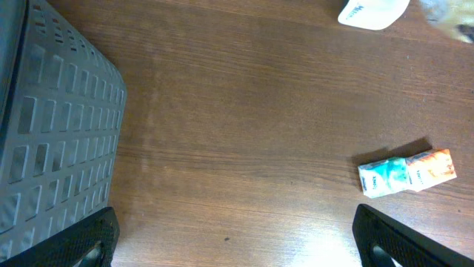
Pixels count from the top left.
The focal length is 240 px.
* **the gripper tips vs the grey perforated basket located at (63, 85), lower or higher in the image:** lower
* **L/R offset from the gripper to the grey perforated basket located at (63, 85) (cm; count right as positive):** -15.5
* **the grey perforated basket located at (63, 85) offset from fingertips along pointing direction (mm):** 138
